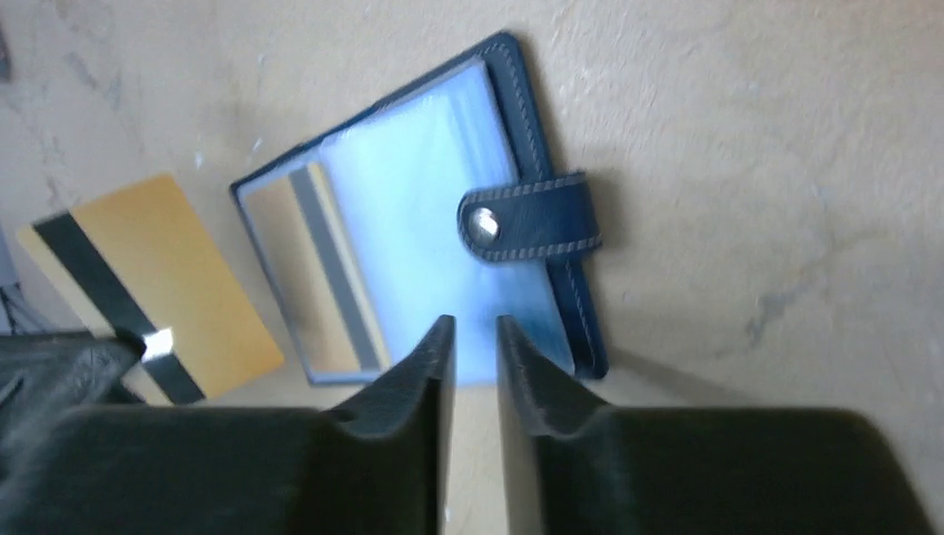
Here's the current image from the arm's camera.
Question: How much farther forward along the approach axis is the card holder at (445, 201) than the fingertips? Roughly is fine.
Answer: 3 cm

